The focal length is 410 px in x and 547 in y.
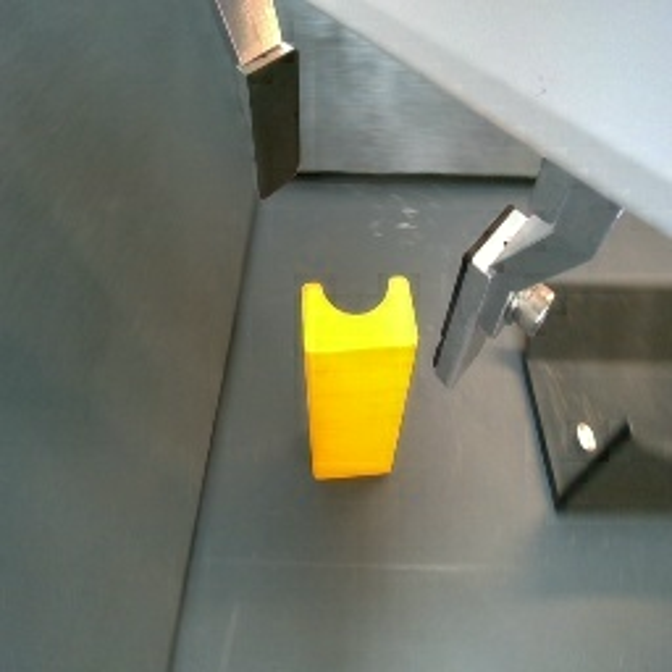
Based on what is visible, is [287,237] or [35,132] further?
[287,237]

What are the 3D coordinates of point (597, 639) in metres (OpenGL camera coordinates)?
(0.138, -0.116, -0.209)

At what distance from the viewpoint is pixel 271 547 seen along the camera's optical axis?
0.230 meters

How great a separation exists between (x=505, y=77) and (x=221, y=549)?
222 mm

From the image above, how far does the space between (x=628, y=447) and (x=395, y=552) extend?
12.0cm

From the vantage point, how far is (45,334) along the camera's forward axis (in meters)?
0.196

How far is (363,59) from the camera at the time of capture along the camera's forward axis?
0.356 m

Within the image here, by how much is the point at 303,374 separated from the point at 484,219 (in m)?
0.192

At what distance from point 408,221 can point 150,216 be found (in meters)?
0.204

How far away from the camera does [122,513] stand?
20.0 cm

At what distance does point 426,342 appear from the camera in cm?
29.4

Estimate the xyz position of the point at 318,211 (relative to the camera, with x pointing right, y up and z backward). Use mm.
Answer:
(-8, 83, -358)

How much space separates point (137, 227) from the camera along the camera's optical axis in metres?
0.253

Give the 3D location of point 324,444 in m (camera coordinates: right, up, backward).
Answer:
(-0.002, -0.043, -0.221)

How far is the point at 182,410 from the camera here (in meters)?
0.241

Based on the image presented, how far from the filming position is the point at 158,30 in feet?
1.038

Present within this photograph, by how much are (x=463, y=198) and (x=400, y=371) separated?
9.03 inches

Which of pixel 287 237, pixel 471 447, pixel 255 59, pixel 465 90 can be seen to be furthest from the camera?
pixel 287 237

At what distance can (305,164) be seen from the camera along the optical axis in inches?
14.48

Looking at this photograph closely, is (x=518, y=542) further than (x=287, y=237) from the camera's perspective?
No

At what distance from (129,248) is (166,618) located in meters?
0.156

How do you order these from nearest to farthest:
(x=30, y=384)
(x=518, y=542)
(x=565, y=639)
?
(x=30, y=384) < (x=565, y=639) < (x=518, y=542)

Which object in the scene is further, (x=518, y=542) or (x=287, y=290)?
(x=287, y=290)
